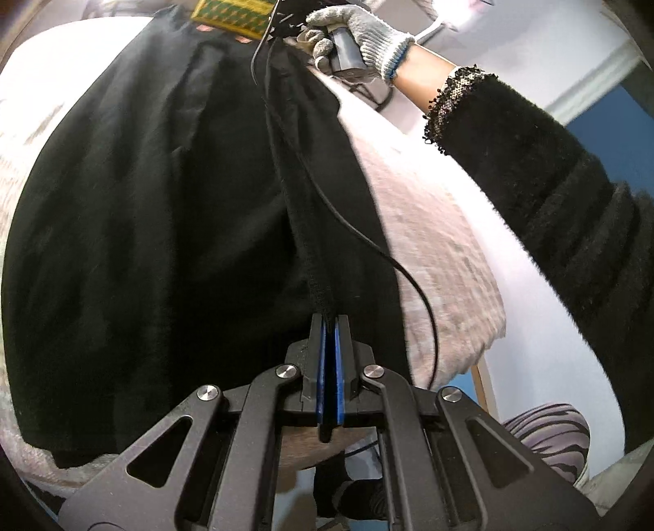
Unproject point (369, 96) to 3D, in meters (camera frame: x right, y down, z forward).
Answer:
(0.230, -0.921, 1.180)

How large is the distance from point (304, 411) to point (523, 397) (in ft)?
4.041

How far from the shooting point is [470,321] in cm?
33.3

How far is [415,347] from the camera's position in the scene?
21.8 cm

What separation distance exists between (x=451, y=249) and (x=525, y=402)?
96.3 cm

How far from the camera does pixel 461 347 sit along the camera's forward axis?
0.273m

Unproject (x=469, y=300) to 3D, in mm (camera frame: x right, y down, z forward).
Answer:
(231, 62, 368)

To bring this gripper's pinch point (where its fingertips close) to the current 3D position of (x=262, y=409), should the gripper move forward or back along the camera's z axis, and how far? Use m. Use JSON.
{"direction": "back", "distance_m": 0.069}

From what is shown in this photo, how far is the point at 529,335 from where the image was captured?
2.585ft

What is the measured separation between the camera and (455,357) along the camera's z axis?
0.252m

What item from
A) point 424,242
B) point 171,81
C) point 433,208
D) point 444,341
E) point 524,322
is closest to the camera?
point 171,81

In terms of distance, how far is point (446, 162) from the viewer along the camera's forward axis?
1.134 m

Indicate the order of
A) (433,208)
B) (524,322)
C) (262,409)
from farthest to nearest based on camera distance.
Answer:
1. (524,322)
2. (433,208)
3. (262,409)

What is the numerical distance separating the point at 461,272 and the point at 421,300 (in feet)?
0.651

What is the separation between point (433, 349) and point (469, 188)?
3.527 ft

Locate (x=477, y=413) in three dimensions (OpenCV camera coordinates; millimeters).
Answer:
(44, 45, 56)

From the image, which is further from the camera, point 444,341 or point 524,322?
point 524,322

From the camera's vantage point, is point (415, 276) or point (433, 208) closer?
point (415, 276)

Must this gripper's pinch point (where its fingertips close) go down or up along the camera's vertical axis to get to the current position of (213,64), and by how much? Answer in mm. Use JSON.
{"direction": "up", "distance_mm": 262}

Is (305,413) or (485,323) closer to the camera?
(305,413)

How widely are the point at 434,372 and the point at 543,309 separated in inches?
37.57

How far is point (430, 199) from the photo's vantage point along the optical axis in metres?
0.489

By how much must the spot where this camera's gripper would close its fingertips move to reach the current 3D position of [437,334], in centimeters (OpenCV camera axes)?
(11.8, 4.2, 11.7)

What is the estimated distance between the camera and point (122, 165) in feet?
0.373

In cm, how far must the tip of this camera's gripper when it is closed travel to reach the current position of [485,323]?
38.0

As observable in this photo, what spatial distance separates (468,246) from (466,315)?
0.844 ft

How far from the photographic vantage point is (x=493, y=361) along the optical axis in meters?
0.899
